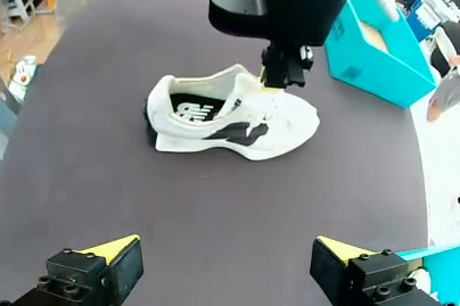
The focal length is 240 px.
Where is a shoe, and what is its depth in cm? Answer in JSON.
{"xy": [235, 118], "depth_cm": 31.9}
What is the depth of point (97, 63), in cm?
39.8
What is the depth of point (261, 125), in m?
0.350
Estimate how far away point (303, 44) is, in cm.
20.2
